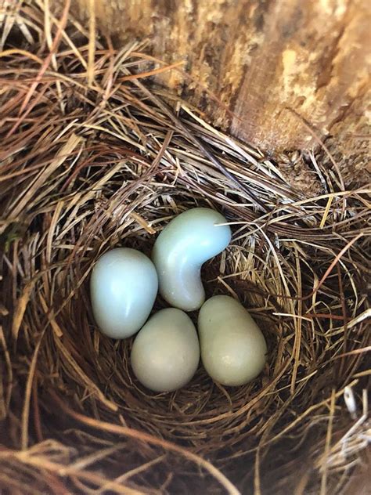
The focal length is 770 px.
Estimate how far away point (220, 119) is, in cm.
16.4
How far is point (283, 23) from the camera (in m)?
0.141
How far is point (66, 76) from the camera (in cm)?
15.1
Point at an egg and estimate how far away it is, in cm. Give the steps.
Location: (188, 254)
Endpoints: (171, 305), (204, 207)
Span in pixels = √((204 − 171)² + (305 − 207)²) = 103 px
True span ≈ 2.3 cm
Distance from the camera = focal length × true span ÷ span in pixels = 770 × 2.3 ÷ 103 = 17.2 cm
